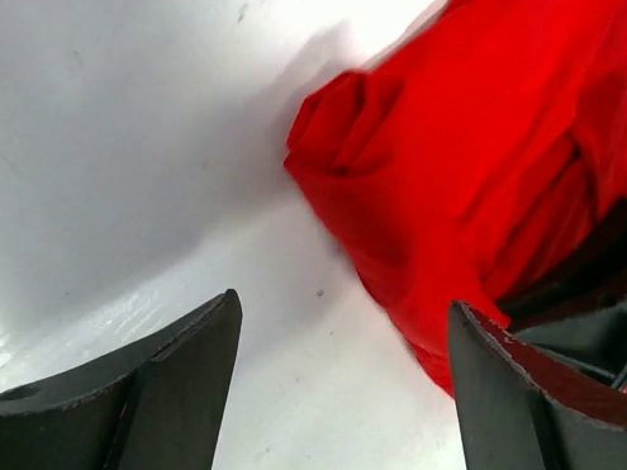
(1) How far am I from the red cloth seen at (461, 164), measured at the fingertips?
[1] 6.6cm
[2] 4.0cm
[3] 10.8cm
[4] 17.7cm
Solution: [3]
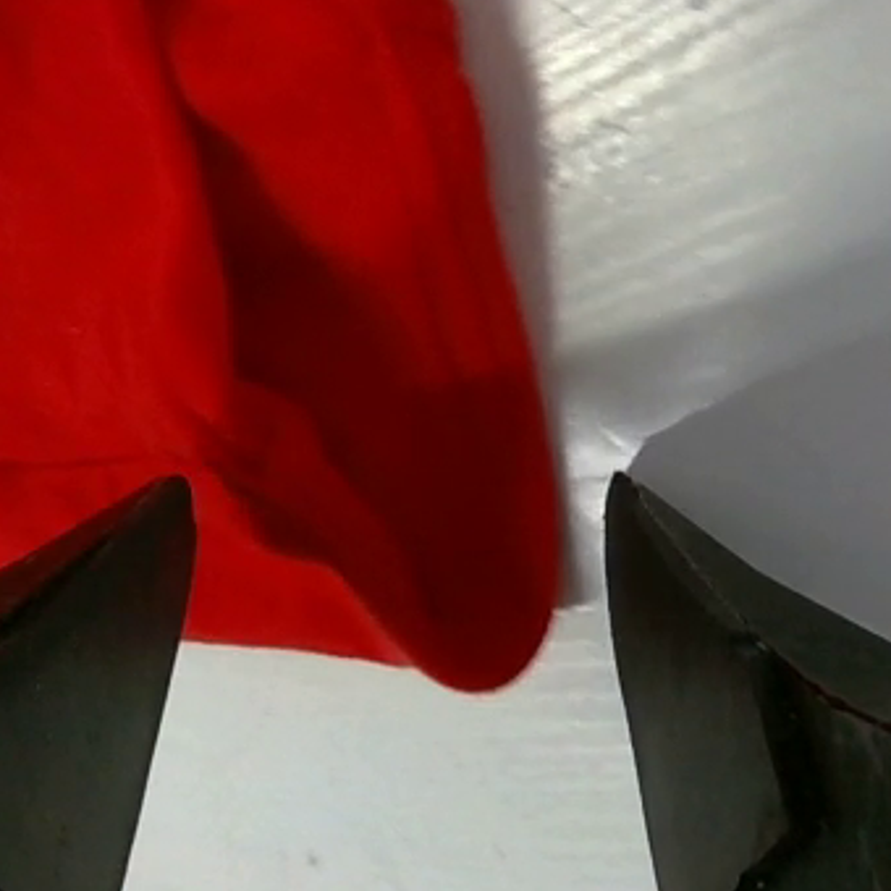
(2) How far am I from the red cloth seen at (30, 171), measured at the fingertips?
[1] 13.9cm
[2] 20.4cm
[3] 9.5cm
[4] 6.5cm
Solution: [3]
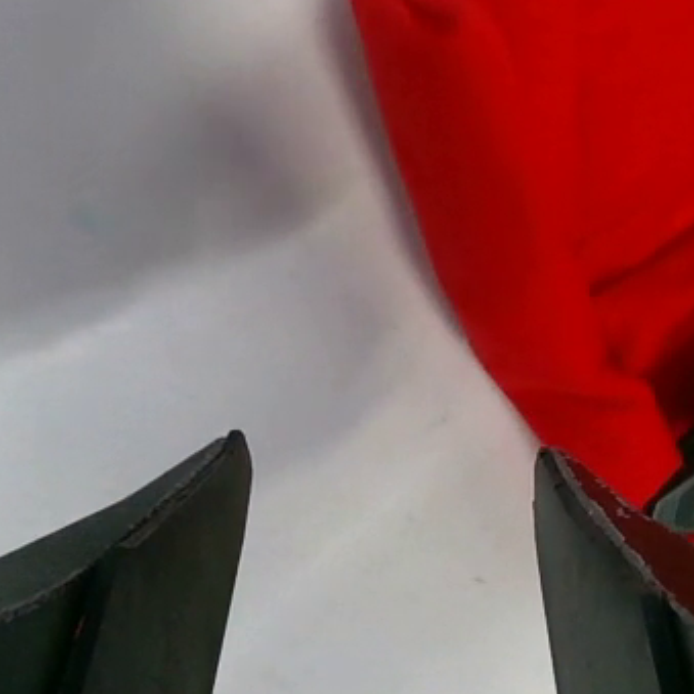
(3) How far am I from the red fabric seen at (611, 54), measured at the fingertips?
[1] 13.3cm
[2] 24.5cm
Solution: [1]
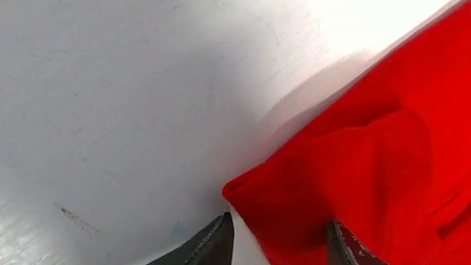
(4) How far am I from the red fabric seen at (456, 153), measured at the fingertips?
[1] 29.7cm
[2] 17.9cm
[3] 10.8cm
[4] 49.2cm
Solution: [3]
